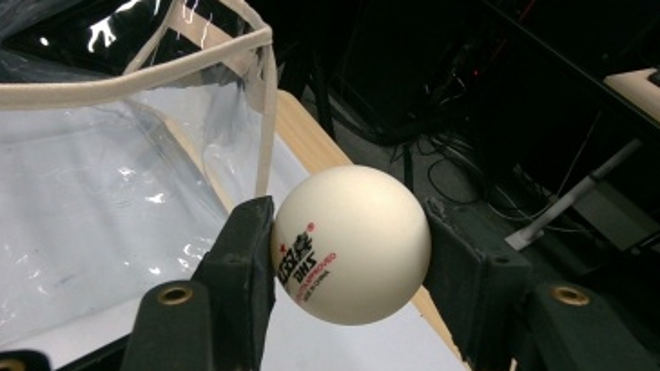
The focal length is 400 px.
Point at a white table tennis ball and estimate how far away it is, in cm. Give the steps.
Location: (350, 228)
Edge pixels: (295, 188), (407, 301)
Size in the image = sqrt((407 - 295)^2 + (301 - 188)^2) = 159 px
Real size ≈ 3.7 cm
Distance = focal length * real size / size in the image = 400 * 3.7 / 159 = 9.3 cm
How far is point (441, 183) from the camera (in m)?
1.681
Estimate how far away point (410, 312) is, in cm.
40.3
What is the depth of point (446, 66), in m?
1.730
